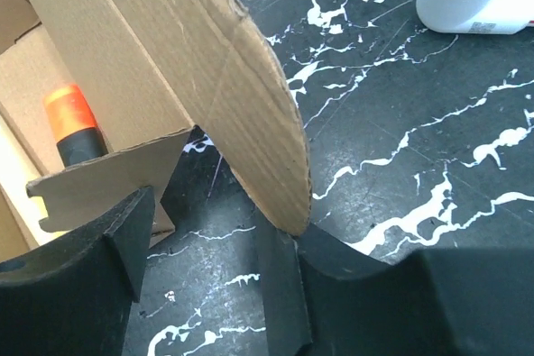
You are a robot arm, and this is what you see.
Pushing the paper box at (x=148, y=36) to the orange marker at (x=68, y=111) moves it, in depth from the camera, farther
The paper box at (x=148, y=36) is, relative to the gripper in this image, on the left.
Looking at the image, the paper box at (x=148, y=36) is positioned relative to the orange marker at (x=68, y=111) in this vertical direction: up.
